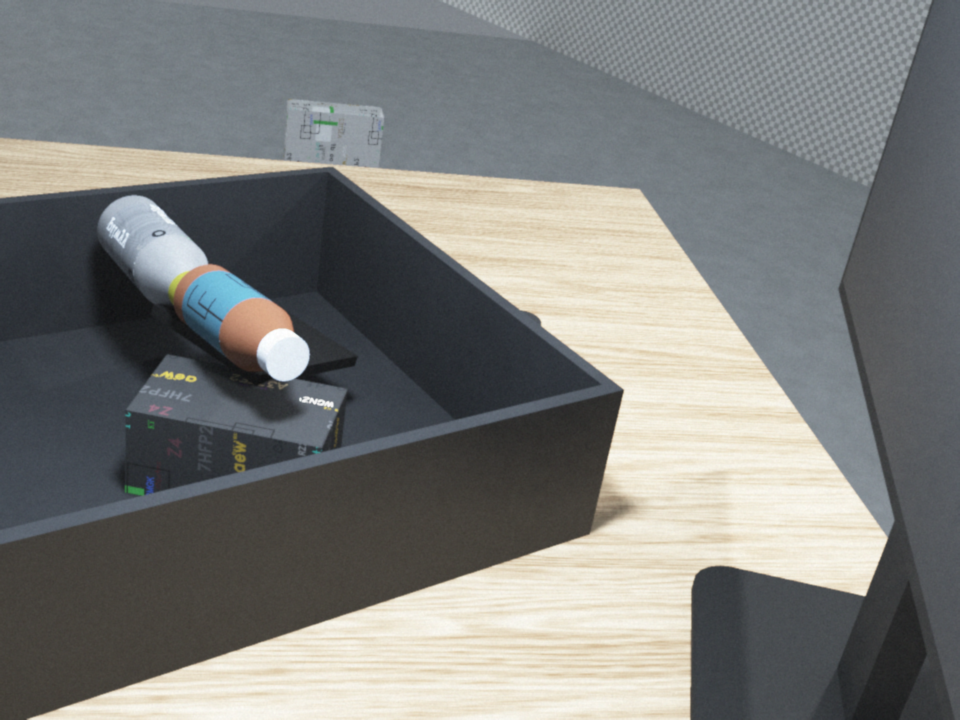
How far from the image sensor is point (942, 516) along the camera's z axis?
1.941 ft

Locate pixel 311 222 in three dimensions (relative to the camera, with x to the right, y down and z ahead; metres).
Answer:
(-0.149, -0.121, 1.073)

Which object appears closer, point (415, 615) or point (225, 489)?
point (225, 489)

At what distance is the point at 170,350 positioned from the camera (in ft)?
3.23

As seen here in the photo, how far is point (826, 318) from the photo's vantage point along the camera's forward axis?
3304mm

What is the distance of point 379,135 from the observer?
3.18m

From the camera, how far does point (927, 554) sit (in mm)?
602

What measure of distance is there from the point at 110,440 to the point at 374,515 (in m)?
0.25

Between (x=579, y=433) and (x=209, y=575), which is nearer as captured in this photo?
(x=209, y=575)

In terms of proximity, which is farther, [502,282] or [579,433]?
[502,282]

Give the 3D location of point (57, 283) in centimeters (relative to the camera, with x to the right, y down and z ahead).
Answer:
(-33.4, -6.1, 96.2)

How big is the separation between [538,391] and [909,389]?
0.865ft

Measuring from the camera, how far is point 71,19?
184.17 inches

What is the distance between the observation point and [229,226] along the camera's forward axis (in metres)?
1.03

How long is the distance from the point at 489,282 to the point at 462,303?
0.902ft

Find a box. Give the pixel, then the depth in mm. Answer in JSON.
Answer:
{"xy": [222, 424], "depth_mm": 784}

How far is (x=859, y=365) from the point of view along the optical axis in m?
0.82
